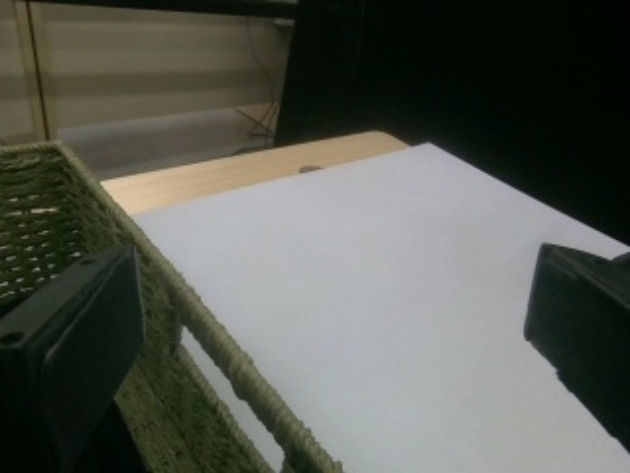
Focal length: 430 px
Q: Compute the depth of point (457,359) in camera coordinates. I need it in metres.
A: 0.354 m.
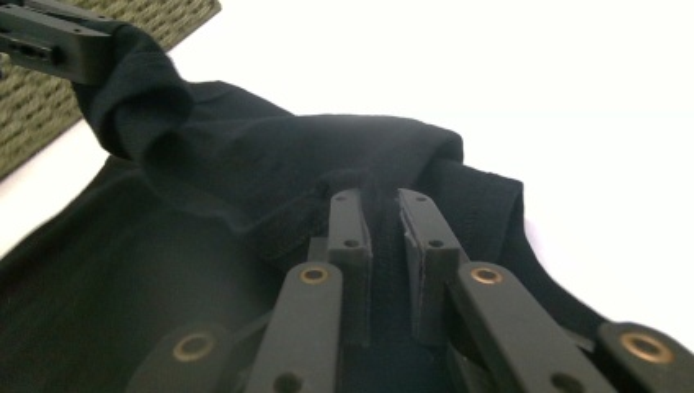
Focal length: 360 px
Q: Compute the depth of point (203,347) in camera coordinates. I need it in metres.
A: 0.057 m.
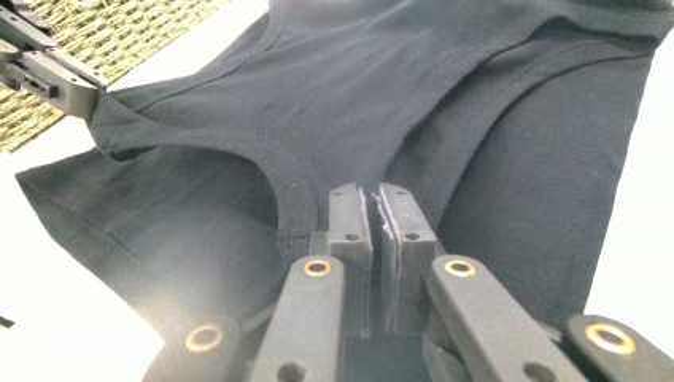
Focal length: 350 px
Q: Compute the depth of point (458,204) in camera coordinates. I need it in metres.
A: 0.172 m.
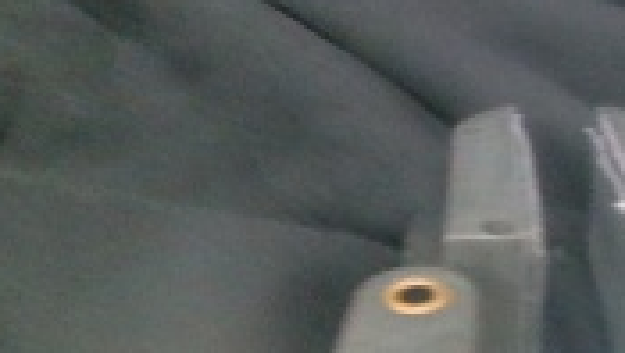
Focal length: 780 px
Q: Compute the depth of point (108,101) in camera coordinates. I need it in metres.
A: 0.135 m.
